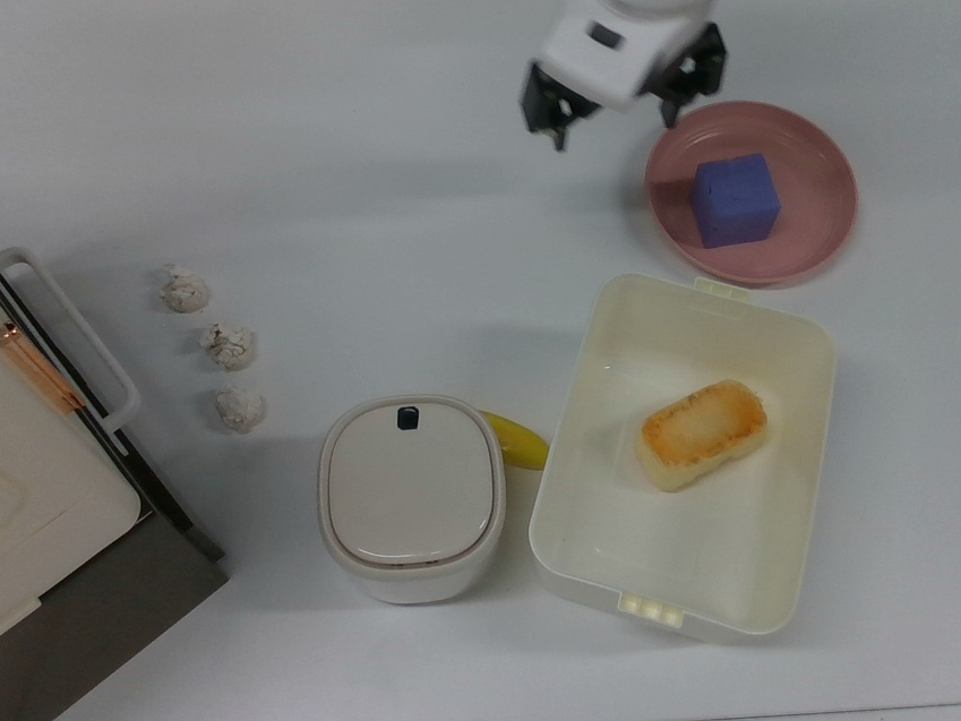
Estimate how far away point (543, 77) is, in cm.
71.4
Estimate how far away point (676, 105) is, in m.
0.79
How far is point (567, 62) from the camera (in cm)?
61.2
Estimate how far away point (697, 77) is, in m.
0.77
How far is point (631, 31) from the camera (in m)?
0.61
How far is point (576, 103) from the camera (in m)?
0.75
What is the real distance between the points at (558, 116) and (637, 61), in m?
0.16
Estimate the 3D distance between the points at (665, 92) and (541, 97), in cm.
9.5
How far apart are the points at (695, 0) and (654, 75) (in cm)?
8.5
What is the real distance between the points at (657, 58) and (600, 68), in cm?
4.0
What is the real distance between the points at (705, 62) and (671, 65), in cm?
6.7
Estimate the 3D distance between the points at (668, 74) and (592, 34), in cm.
9.9
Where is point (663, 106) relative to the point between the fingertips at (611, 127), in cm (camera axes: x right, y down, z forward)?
4.1, -1.5, -0.5
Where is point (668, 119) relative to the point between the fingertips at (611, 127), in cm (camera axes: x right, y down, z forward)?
4.5, -0.5, -0.8
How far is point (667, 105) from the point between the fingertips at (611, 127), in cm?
4.7
